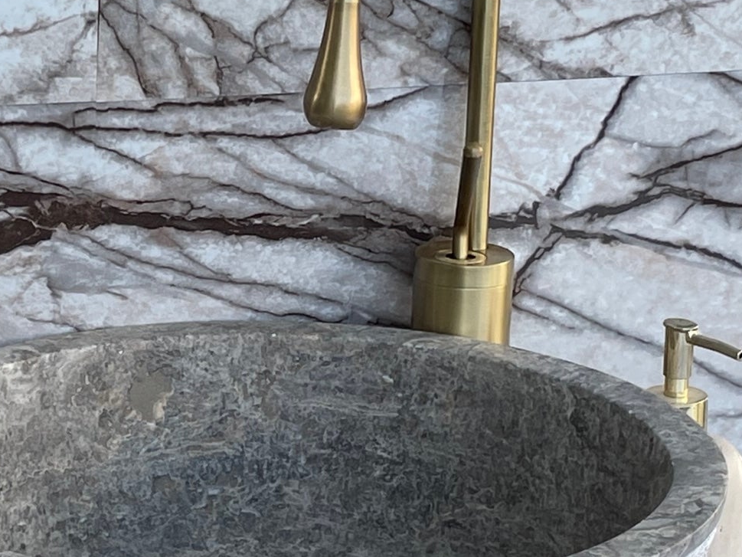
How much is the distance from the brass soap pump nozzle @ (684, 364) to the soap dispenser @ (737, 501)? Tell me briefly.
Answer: Roughly 0.08 meters in a straight line.
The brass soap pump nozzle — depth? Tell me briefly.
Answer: It's roughly 1.44 meters from the lens.
